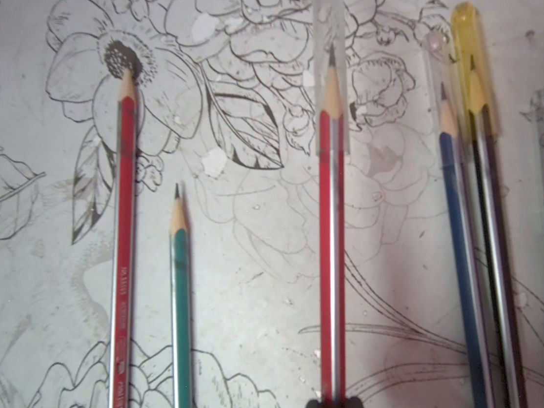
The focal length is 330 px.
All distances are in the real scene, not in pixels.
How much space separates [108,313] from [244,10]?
13.9cm

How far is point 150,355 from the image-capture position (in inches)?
5.96

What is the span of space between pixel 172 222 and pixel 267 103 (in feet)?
0.202

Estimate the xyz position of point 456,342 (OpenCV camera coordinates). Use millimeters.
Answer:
(67, 47, 107)

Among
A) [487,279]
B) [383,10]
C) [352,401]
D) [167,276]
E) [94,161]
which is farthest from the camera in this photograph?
[94,161]

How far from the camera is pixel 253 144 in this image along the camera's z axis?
145 mm

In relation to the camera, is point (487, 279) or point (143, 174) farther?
point (143, 174)

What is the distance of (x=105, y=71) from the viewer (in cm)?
17.7

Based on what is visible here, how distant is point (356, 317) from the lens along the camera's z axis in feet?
0.396

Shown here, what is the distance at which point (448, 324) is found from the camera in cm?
10.9

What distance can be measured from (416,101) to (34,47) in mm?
188

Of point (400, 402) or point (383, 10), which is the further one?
point (383, 10)

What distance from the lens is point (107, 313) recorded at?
0.162m

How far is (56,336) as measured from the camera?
0.170 meters

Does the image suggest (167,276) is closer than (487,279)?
No

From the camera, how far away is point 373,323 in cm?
11.8

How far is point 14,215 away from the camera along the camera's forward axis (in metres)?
0.187

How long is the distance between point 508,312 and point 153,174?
15.4 centimetres

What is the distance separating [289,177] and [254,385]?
0.264 ft

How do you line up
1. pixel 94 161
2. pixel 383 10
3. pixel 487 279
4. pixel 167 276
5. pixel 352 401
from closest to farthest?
pixel 352 401 < pixel 487 279 < pixel 383 10 < pixel 167 276 < pixel 94 161

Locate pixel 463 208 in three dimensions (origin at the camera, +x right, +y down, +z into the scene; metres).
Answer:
(0.070, 0.001, 0.109)

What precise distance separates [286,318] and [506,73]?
0.121 m

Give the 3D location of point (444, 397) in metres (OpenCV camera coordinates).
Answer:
(0.063, 0.066, 0.106)
